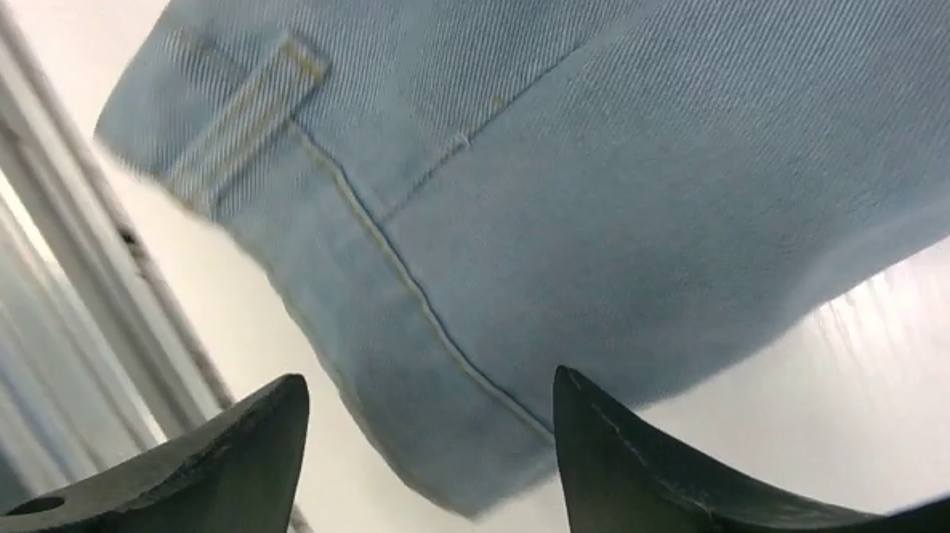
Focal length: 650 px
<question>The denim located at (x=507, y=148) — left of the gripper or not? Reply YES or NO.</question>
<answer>NO</answer>
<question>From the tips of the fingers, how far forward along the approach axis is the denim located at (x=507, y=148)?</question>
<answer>1.4 inches along the approach axis.</answer>
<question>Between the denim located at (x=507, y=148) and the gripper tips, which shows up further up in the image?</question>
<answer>In the image, the denim located at (x=507, y=148) appears further up.</answer>
